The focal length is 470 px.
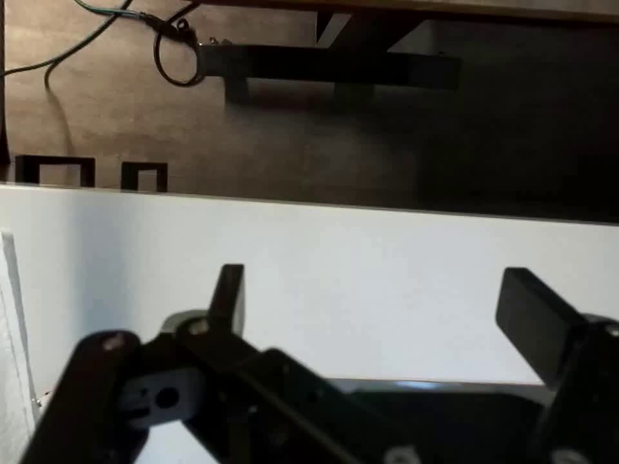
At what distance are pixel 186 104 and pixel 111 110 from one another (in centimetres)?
18.8

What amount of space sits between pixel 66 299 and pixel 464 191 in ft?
3.702

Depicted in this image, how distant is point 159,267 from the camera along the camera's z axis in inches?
15.71

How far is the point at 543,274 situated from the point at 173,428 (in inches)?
14.18

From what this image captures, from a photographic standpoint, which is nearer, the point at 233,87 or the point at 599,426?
the point at 599,426

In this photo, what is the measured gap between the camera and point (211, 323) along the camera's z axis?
0.117 meters

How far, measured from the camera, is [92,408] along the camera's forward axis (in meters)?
0.085

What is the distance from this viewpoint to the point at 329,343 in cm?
42.4

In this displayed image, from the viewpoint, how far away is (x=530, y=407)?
9.6 centimetres

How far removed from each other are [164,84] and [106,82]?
0.465 ft

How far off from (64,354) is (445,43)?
3.897 ft

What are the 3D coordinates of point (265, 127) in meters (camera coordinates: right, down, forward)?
(-0.114, -0.270, 1.221)

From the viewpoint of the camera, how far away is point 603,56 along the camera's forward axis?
1318mm

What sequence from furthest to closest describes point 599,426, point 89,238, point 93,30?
point 93,30
point 89,238
point 599,426

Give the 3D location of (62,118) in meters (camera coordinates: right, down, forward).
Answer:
(-0.622, -0.285, 1.155)

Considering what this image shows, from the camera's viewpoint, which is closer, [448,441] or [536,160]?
[448,441]

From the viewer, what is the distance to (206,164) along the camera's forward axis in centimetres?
121.3

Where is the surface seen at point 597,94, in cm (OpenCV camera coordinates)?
(77.4, -37.2, 133.0)

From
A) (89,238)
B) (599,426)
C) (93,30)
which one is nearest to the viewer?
(599,426)

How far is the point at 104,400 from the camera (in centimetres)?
8.7

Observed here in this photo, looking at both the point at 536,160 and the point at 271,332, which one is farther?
the point at 536,160

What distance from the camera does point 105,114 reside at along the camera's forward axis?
3.828ft

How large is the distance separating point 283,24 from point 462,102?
1.679ft
